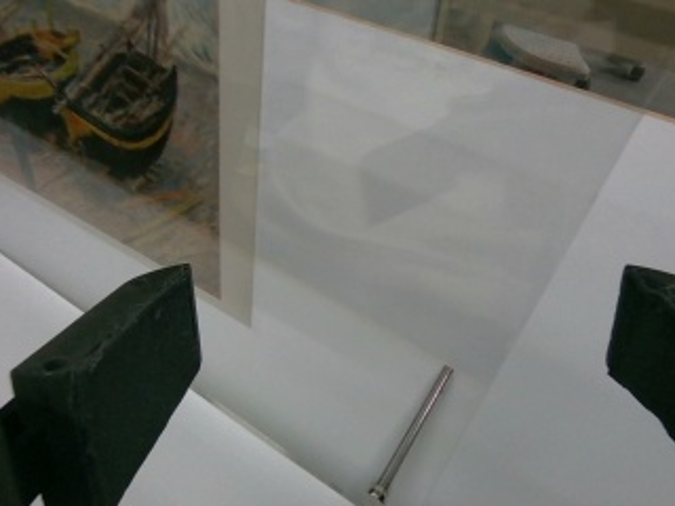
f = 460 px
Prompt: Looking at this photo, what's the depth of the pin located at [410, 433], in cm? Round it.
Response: Depth: 18 cm.

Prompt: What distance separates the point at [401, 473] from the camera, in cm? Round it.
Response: It's about 17 cm away.

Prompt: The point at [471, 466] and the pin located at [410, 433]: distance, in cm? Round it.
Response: They're about 3 cm apart.

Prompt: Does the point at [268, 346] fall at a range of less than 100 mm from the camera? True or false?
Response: False.

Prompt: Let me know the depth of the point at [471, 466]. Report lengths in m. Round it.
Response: Estimated at 0.17 m.

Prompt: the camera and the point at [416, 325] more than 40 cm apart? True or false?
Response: False.

